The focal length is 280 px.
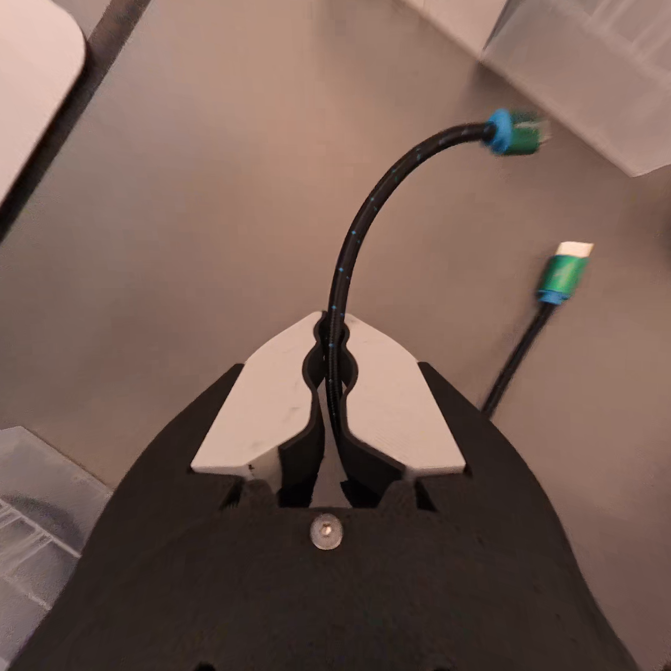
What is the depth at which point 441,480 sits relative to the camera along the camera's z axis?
0.062m

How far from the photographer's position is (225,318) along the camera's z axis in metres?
0.206

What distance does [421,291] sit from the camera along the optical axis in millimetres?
199

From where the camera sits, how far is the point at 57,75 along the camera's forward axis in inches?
7.77

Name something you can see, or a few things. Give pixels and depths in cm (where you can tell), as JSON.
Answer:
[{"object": "black braided cable", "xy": [357, 232]}, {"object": "bench", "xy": [217, 181], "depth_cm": 20.1}]

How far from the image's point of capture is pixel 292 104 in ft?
0.645

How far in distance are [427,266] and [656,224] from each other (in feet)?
0.508

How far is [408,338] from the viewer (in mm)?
201

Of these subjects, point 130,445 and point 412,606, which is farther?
point 130,445

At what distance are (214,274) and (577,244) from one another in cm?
24.5

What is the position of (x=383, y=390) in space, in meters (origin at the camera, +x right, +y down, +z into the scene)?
(0.014, 0.016, 0.084)

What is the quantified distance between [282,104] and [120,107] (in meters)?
0.116

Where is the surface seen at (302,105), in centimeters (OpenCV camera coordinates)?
(-2.3, -16.0, 19.6)

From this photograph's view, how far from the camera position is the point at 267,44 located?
0.640 feet

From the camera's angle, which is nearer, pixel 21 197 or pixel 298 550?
pixel 298 550

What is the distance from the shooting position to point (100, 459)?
0.705 ft

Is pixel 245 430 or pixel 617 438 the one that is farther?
pixel 617 438

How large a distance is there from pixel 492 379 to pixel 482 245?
0.311 ft
